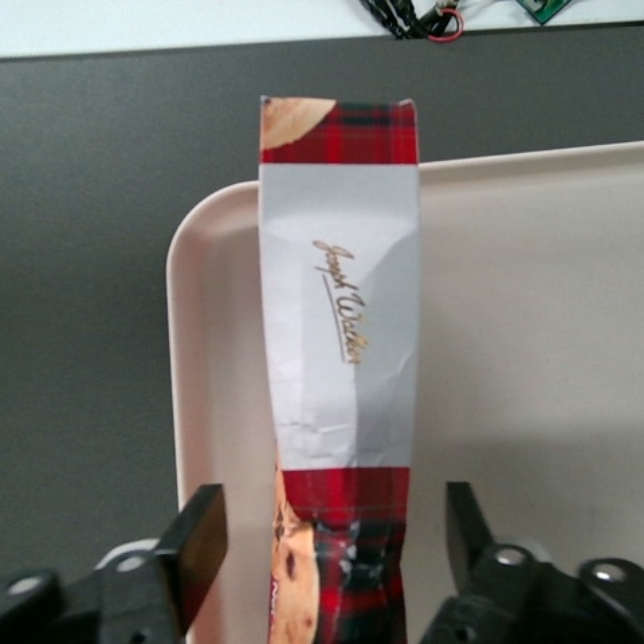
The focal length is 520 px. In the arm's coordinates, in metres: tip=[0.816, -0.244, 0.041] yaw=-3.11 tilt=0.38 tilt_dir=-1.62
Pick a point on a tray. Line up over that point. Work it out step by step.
Tray: pixel (608, 372)
Spot straight below the gripper: (330, 495)
Error right in the picture: about 0.109 m
Error up in the picture: about 0.043 m
Picture right, in the arm's axes = (cos(yaw), sin(yaw)) = (cos(-3.11), sin(-3.11)) = (-1.000, -0.032)
Picture up, in the arm's axes = (-sin(yaw), cos(yaw)) = (0.032, -1.000)
Move = error right * picture right + error up * picture up = 0.109 * (-1.000, -0.032) + 0.043 * (0.032, -1.000) = (-0.108, -0.046) m
Goal = tip + move = (0.816, -0.244) + (-0.108, -0.046) = (0.708, -0.290) m
Distance to move = sqrt((-0.108)^2 + (-0.046)^2) = 0.117 m
Lined up before moving (within 0.02 m)? 0.117 >= 0.02, so no
